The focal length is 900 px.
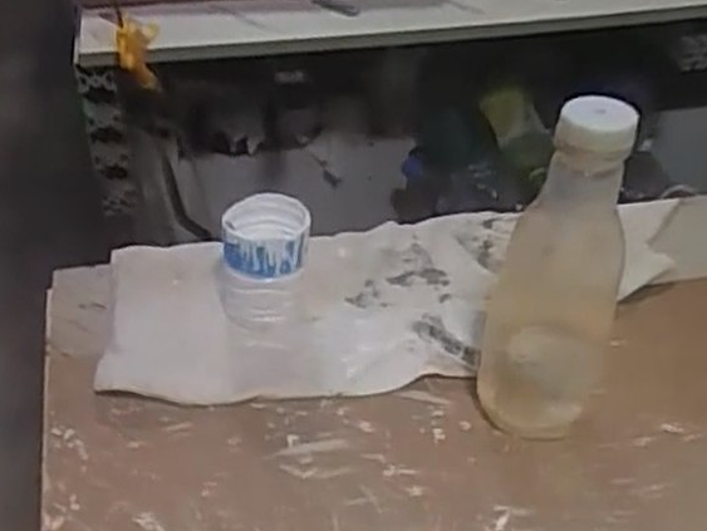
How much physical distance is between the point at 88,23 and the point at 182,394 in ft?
2.98

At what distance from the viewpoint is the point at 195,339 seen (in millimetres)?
689

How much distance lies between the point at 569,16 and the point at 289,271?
82.5cm

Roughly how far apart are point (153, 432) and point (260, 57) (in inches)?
33.42

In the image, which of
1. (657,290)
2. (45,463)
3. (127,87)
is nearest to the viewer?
(45,463)

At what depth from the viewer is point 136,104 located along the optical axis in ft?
5.35

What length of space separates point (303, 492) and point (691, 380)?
304 mm

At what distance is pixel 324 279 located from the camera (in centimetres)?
75.7

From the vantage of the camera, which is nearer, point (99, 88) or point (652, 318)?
point (652, 318)

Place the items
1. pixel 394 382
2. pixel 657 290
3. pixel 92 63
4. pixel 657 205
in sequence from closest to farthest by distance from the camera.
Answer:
pixel 394 382 < pixel 657 290 < pixel 657 205 < pixel 92 63

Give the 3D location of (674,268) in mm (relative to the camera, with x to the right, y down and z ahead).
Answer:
(269, 4, 788)

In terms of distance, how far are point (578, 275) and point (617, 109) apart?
109 mm

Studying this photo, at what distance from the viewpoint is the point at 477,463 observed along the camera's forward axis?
60.4cm

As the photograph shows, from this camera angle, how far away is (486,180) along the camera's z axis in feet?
5.42

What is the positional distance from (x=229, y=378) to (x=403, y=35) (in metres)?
0.81

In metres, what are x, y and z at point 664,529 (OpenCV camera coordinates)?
(0.192, 0.164, 0.561)

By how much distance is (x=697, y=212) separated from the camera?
2.827 feet

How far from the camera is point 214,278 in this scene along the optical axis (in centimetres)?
76.5

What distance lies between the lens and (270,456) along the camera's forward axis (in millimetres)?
604

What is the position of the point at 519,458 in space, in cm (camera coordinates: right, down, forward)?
(11.1, 13.1, 60.8)

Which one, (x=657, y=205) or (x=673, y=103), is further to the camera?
(x=673, y=103)

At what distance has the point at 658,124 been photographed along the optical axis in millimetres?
1926

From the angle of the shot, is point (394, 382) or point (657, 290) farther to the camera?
point (657, 290)
